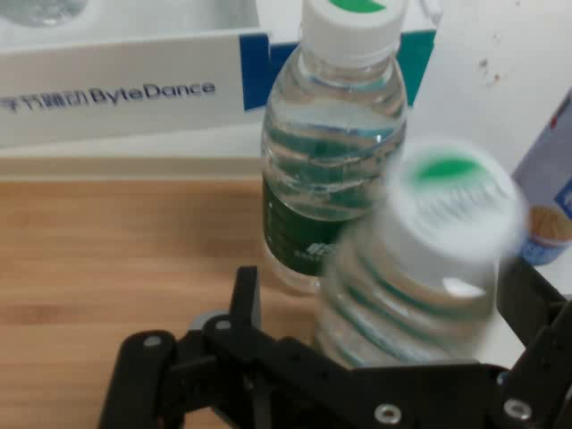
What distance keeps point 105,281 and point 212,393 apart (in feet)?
0.682

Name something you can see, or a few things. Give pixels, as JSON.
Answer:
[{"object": "bottle", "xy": [421, 278]}]

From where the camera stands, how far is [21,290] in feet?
1.044

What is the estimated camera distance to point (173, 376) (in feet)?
0.410

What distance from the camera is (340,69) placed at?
18.0 cm

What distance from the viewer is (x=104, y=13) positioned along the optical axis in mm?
420

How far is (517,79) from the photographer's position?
0.420 m

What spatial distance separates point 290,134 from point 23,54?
18.5 centimetres

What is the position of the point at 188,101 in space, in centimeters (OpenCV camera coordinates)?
(-6.4, -7.3, 35.1)

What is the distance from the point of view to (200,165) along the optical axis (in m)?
0.358

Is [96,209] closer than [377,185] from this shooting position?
No

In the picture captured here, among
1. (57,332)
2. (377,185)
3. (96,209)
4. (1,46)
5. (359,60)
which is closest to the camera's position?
(359,60)

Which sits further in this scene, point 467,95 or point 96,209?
point 467,95

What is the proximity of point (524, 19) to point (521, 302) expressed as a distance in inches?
14.51

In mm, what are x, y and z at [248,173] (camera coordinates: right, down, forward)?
(-25, -27, 363)

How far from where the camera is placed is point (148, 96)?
343 millimetres

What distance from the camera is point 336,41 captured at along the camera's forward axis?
16.8 cm

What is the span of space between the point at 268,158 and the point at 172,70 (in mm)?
131
